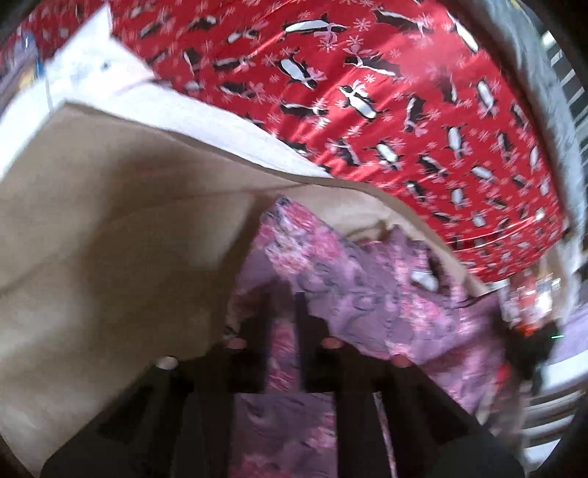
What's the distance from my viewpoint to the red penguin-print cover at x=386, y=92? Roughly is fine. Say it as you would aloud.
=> One hundred ninety millimetres
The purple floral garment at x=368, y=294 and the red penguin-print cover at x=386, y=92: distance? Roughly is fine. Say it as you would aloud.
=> Two hundred eleven millimetres
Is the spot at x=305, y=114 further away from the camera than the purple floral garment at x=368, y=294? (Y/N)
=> Y
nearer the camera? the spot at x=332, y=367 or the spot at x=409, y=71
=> The spot at x=332, y=367
